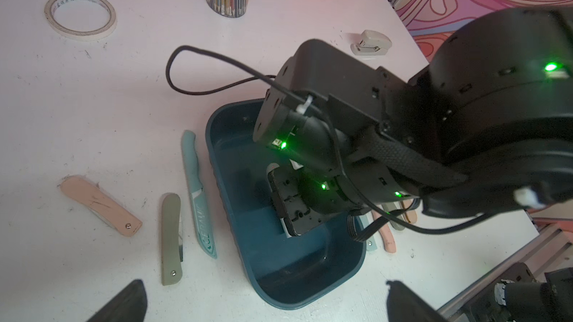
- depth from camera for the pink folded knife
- 282 mm.
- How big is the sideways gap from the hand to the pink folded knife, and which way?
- 188 mm to the left.
